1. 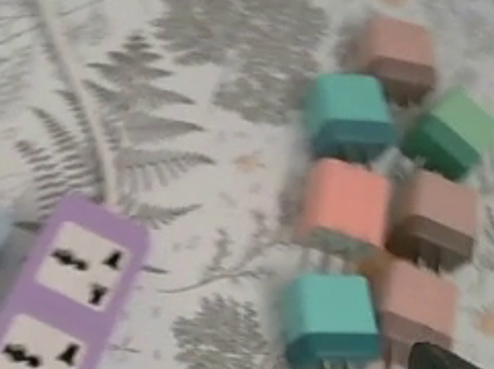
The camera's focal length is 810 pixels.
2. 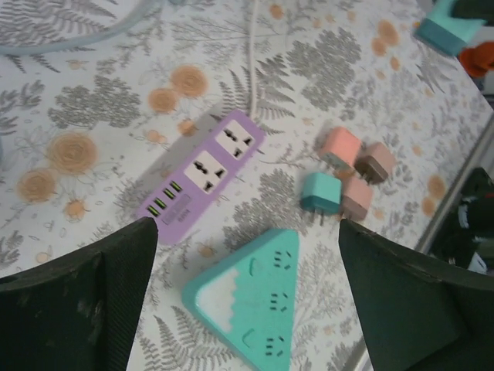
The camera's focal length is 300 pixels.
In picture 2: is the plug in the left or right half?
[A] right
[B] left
A
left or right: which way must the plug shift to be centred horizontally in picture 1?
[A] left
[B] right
A
